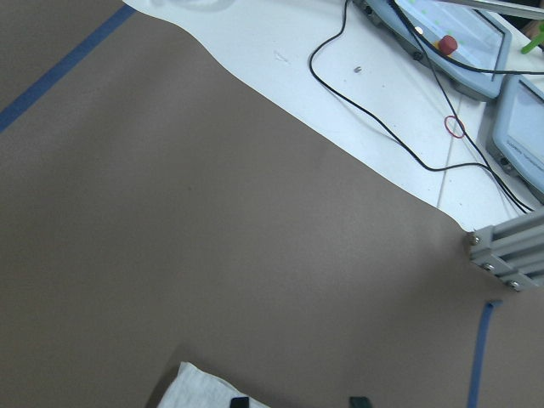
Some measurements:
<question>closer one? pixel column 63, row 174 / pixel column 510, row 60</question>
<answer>It's pixel column 63, row 174.</answer>
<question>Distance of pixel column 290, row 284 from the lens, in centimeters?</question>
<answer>That's 28.6 cm.</answer>
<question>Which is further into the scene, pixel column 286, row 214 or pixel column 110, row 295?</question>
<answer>That would be pixel column 286, row 214.</answer>
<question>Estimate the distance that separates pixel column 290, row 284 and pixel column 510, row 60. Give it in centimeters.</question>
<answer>I get 74.8 cm.</answer>
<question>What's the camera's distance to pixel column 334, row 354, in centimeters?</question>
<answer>I'd estimate 28.0 cm.</answer>
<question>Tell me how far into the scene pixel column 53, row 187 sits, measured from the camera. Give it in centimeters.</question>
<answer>Looks like 24.6 cm.</answer>
